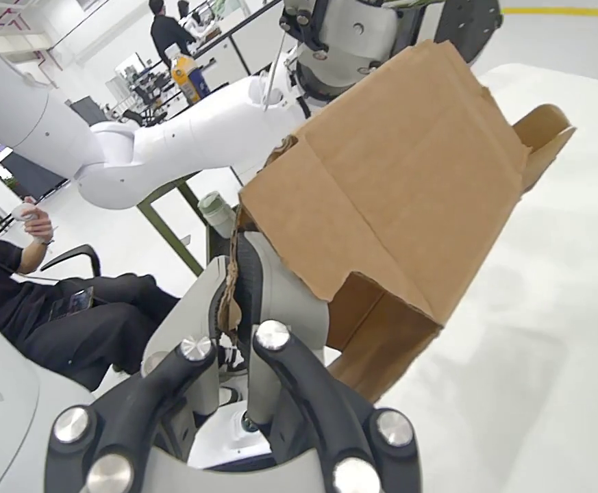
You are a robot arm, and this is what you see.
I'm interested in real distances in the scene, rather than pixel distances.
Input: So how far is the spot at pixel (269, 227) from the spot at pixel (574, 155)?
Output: 19.4 in or so.
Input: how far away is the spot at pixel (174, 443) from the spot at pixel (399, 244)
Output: Around 3.5 in, point to point.
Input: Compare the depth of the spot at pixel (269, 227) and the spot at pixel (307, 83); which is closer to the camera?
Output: The spot at pixel (269, 227) is the nearer one.
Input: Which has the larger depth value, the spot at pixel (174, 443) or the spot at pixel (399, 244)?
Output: It's the spot at pixel (399, 244).
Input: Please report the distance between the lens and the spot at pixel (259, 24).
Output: Approximately 62.4 in.
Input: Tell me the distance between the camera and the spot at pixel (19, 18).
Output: Estimated at 176.4 in.
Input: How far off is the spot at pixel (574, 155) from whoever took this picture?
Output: I'd say 17.1 in.
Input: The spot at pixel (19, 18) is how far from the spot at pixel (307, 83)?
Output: About 276.4 in.
